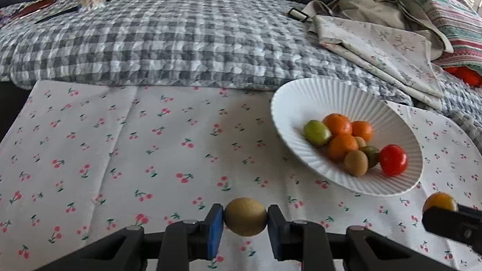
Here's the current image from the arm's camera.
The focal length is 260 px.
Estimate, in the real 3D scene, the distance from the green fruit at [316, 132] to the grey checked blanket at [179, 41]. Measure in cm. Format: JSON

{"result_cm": 24.2}

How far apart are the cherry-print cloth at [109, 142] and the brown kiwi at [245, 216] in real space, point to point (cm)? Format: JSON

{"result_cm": 21.5}

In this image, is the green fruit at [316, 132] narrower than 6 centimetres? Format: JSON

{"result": true}

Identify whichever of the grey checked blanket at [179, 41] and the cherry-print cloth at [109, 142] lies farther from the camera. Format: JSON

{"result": "grey checked blanket"}

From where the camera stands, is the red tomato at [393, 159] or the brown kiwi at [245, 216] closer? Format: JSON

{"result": "brown kiwi"}

